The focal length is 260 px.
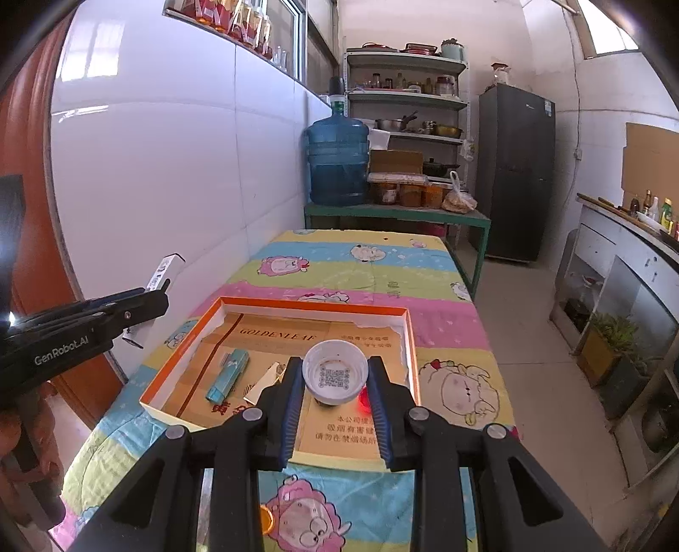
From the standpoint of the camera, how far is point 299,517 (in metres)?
0.16

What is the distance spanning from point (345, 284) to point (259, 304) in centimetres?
17.6

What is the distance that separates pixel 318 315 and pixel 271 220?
49.4cm

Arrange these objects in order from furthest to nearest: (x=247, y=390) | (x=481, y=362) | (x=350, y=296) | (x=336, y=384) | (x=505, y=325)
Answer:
(x=505, y=325), (x=350, y=296), (x=481, y=362), (x=247, y=390), (x=336, y=384)

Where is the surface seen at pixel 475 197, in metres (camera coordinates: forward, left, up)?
(1.914, -1.197, 0.859)

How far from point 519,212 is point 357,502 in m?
2.23

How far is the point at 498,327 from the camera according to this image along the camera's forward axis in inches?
46.19

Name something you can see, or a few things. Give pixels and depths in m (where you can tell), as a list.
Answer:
- cartoon-print cloth [361, 268]: 0.564 m
- blue water jug [338, 159]
- fridge [516, 170]: 1.473 m
- white round cap [335, 374]: 0.120 m
- teal lighter [227, 376]: 0.284 m
- red cap [364, 402]

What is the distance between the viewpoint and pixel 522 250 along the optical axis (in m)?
1.78

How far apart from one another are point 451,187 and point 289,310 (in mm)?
1271

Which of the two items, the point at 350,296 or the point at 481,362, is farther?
the point at 350,296

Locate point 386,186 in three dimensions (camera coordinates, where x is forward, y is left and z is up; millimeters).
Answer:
(1053, -216, 483)

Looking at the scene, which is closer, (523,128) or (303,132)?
(303,132)

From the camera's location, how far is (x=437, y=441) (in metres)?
0.07

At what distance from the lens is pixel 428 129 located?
1.67 meters

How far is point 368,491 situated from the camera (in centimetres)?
18.4

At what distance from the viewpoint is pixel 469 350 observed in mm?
335

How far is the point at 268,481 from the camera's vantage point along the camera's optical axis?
0.19 metres
